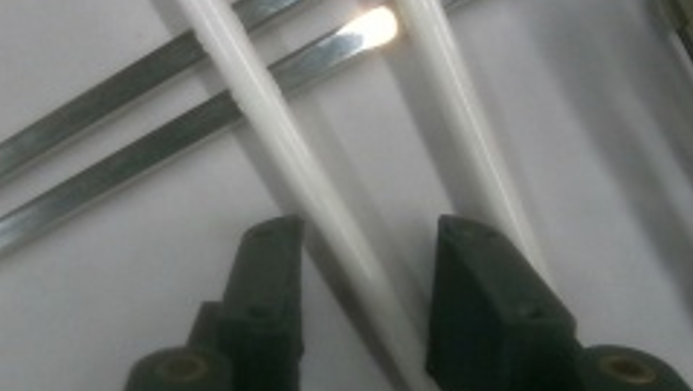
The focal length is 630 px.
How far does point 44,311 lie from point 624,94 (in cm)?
11.0

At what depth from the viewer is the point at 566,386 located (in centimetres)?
6.8

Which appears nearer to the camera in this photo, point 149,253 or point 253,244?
point 253,244

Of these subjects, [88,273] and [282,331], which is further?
[88,273]

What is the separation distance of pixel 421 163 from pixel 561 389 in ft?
0.174

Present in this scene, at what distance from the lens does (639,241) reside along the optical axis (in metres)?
0.116

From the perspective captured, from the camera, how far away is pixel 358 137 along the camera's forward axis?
11.3cm

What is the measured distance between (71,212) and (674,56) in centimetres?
11.2

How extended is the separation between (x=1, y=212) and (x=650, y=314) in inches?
4.60

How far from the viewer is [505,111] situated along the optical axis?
0.381ft

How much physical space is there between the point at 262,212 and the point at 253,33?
0.032 m

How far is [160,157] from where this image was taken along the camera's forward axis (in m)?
0.109

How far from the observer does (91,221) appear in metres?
0.108

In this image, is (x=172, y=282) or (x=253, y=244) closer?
(x=253, y=244)

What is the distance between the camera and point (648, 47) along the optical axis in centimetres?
11.9

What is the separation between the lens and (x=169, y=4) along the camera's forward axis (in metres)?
0.112

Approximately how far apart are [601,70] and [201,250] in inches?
3.12

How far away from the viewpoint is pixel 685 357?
116 mm

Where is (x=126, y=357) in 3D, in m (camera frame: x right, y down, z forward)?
(-0.038, 0.028, 0.106)

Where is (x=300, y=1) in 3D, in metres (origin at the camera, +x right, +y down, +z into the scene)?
(-0.008, -0.035, 0.114)

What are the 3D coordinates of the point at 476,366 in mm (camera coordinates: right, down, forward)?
(16, 21, 76)
